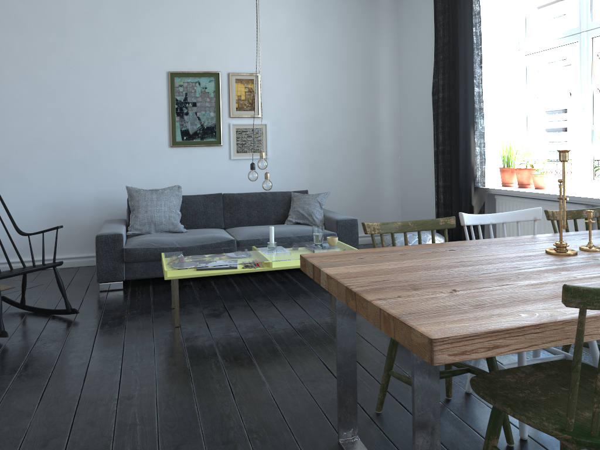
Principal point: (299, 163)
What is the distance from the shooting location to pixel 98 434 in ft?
6.91

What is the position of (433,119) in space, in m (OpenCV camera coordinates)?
(1.39, -0.45, 5.36)

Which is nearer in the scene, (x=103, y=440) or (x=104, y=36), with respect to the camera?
(x=103, y=440)

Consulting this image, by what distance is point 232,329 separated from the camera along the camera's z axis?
3331 mm

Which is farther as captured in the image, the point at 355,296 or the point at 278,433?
the point at 278,433

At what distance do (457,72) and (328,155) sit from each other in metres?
1.83

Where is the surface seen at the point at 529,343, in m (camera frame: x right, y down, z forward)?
(0.54, 0.42, 1.21)

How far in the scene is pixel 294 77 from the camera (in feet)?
19.6

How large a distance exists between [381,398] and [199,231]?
306 centimetres

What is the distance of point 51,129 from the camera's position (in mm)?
5230

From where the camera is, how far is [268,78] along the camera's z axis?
5.87 meters

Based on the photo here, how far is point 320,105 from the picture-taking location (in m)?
6.05

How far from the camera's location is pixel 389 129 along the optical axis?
632cm

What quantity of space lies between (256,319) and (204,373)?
2.87ft

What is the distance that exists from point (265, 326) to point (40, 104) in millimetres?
3435

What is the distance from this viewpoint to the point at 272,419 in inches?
86.3

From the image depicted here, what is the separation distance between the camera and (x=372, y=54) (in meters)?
6.24

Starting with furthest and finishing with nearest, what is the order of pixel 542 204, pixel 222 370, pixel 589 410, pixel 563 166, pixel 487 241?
pixel 542 204 > pixel 222 370 > pixel 487 241 > pixel 563 166 > pixel 589 410

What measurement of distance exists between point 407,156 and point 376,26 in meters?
1.62

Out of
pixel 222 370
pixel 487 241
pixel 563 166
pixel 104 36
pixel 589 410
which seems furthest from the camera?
pixel 104 36

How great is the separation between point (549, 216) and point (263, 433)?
1646 mm

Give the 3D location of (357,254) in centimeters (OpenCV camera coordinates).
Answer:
(23, 37, 208)

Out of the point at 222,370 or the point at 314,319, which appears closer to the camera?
the point at 222,370
